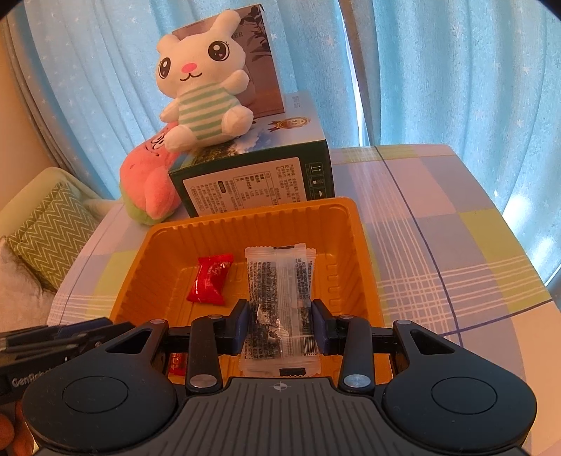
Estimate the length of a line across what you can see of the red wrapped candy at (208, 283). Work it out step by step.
True size ≈ 6.1 cm
Opposite edges: (205, 304), (214, 255)
Apparent size = sqrt((214 - 205)^2 + (304 - 255)^2) = 50 px
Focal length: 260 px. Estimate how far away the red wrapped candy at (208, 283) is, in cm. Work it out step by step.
Depth = focal length * true size / apparent size = 260 * 6.1 / 50 = 31.7 cm
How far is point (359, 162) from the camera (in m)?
0.458
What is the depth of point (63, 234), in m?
0.812
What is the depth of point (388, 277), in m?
0.284
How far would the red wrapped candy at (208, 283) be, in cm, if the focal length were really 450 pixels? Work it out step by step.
Depth = focal length * true size / apparent size = 450 * 6.1 / 50 = 54.9 cm
